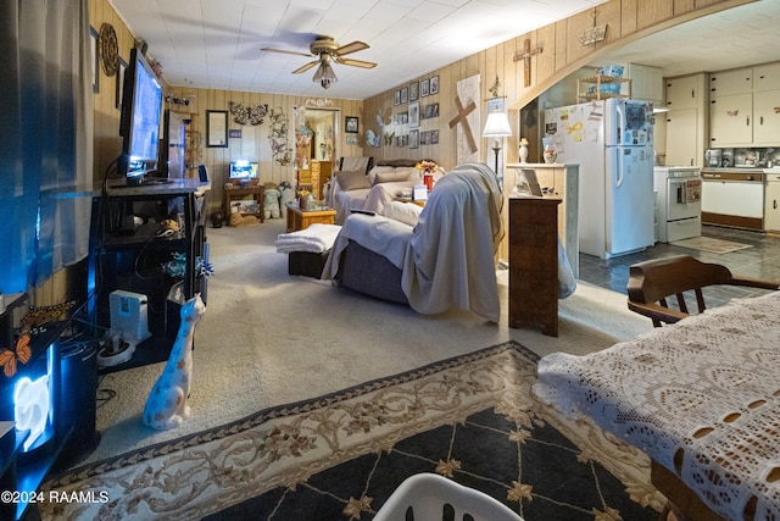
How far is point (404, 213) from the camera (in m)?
3.738
